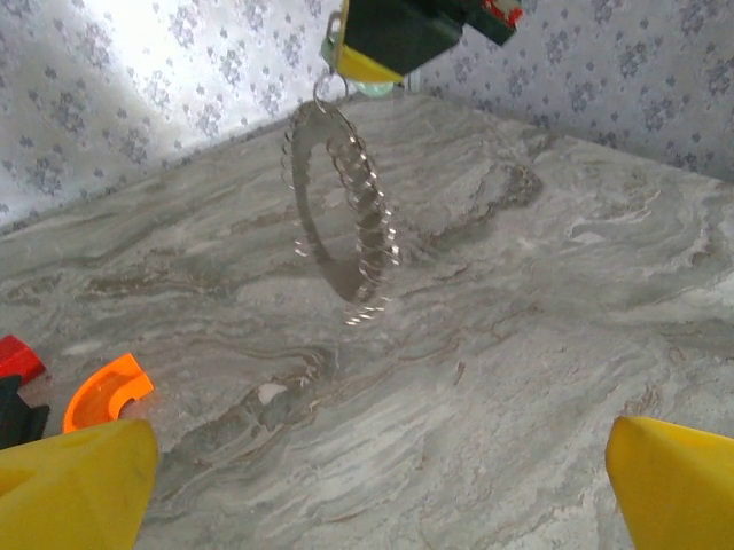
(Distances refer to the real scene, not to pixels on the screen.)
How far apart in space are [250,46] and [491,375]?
60.8 centimetres

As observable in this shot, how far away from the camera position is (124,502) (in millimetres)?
84

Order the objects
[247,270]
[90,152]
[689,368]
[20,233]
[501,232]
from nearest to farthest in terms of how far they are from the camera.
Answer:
[689,368] < [247,270] < [501,232] < [20,233] < [90,152]

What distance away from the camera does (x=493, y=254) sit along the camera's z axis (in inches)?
18.34

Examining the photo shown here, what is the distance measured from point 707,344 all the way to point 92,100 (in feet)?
2.357

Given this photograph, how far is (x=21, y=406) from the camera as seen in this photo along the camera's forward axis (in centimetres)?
31.4

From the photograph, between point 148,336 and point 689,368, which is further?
point 148,336

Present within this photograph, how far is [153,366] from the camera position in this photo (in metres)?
0.371

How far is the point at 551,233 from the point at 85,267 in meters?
0.503

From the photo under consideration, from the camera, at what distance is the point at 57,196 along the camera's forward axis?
583mm

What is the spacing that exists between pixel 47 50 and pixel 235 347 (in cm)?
43.2

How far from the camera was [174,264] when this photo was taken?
473 mm

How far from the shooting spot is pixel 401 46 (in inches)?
8.48

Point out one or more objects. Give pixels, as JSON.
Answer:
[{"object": "keyring", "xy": [344, 218]}]

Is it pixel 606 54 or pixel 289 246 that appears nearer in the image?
pixel 289 246

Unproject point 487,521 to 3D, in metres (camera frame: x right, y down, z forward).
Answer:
(0.070, 0.150, 0.271)

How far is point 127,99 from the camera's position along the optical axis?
1.947ft

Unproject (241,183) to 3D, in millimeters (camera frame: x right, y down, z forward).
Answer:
(-175, -123, 599)
